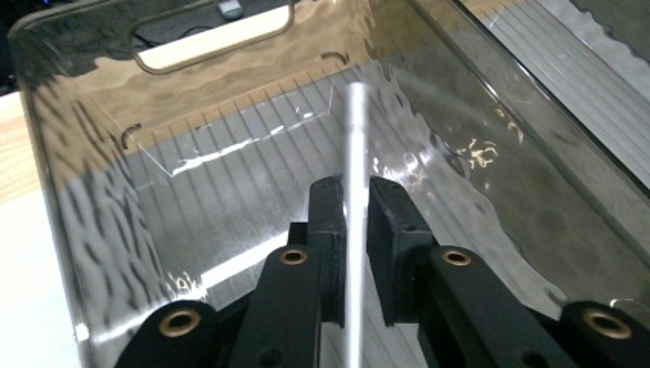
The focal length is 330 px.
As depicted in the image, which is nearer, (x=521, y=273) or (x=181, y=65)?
(x=521, y=273)

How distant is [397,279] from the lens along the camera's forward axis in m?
0.08

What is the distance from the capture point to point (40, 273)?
0.16m

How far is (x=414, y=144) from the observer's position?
0.631 feet

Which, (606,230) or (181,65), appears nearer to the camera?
(606,230)

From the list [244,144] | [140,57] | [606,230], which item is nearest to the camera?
[606,230]

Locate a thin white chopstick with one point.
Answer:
(356, 131)

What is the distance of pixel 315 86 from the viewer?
0.21 metres

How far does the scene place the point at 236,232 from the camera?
0.18 meters

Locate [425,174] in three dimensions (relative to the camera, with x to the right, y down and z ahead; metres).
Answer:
(0.057, -0.006, 0.191)

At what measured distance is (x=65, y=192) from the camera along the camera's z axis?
0.10m

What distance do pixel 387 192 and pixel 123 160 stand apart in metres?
0.16

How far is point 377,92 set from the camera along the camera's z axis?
20.6cm

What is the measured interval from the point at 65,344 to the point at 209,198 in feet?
0.30

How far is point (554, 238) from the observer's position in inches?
5.13

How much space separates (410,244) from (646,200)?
0.310ft

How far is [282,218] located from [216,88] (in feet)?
0.29

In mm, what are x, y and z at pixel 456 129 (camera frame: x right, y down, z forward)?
(62, -26, 158)
